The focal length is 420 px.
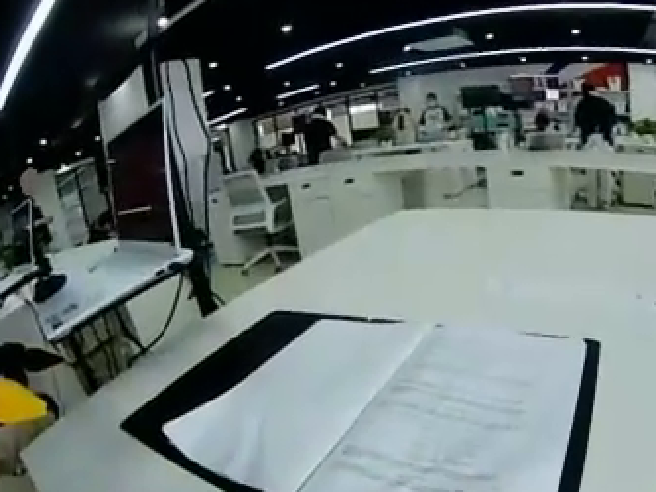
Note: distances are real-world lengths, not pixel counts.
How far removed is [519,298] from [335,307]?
0.905 feet

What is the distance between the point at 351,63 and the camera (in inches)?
232.29

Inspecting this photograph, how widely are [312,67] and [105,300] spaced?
603.6cm

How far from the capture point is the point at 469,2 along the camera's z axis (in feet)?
14.528

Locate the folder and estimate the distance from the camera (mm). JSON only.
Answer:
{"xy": [209, 396], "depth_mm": 461}

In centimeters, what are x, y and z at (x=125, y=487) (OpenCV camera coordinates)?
(-21.6, 22.2, 32.9)

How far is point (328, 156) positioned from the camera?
4.621 m

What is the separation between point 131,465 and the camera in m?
0.360

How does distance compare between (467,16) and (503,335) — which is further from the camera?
(467,16)

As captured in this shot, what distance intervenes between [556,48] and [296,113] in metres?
4.141

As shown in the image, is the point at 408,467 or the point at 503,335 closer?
the point at 408,467

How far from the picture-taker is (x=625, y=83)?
5049mm

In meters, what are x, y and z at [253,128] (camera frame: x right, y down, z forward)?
(-1.149, -1.780, 6.039)

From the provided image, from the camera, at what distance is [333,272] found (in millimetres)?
811

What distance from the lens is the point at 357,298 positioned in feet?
2.150

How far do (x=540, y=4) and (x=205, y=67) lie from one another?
4.316 meters

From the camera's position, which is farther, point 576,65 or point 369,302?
point 576,65

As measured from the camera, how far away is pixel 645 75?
4839 millimetres
